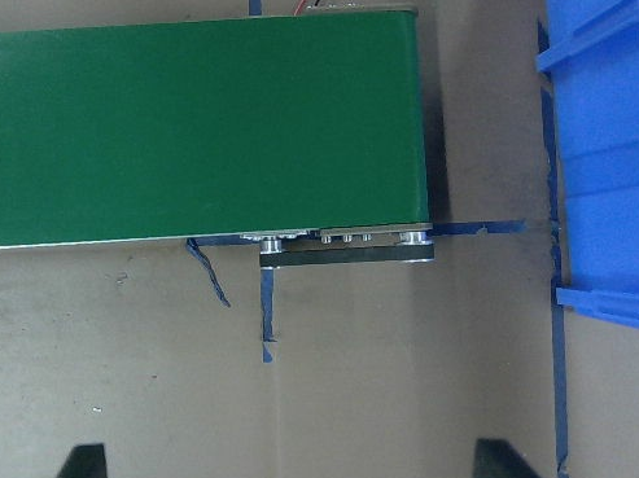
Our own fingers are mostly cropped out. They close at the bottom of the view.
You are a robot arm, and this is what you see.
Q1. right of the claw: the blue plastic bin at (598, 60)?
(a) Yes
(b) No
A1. (a) Yes

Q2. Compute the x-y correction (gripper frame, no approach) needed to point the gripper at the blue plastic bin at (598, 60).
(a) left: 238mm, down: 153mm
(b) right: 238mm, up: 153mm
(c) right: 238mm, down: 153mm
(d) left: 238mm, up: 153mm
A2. (b) right: 238mm, up: 153mm

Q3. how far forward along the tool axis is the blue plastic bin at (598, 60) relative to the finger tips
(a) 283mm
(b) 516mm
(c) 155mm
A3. (a) 283mm

